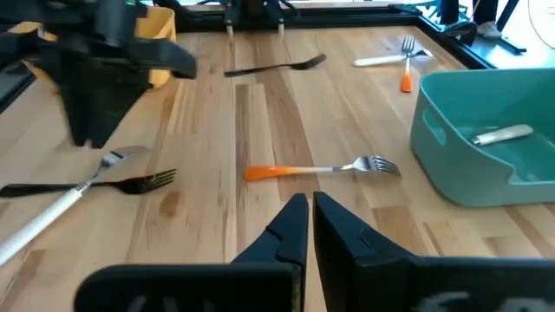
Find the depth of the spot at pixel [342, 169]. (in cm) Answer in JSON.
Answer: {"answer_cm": 31.6}
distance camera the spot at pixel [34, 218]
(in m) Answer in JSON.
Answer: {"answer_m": 0.264}
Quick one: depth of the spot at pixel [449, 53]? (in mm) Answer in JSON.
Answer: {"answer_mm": 536}
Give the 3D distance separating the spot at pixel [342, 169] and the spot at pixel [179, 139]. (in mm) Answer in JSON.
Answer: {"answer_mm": 200}
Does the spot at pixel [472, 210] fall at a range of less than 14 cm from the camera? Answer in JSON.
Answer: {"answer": false}
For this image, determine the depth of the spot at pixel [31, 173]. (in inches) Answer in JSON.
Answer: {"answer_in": 11.9}
